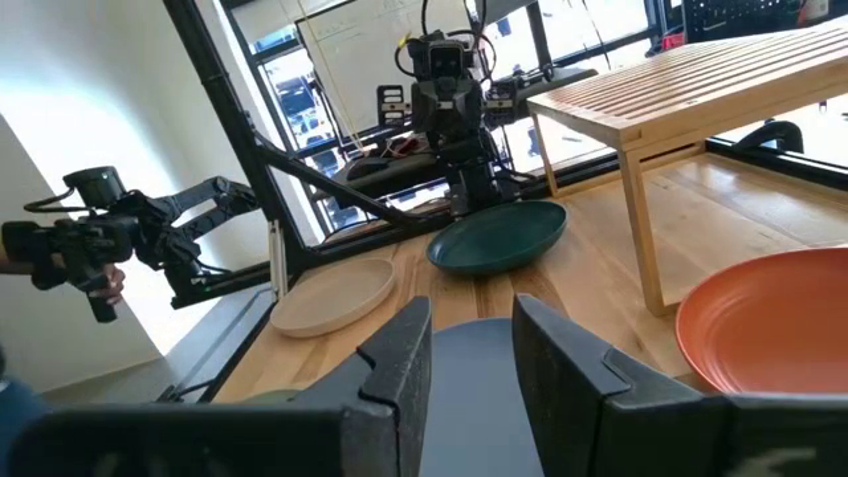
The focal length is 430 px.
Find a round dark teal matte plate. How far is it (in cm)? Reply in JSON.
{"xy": [496, 240], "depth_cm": 62.4}
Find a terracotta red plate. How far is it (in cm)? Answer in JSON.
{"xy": [763, 316], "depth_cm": 31.5}
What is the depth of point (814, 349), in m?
0.285
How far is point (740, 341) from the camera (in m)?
0.305
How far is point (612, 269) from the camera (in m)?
0.462
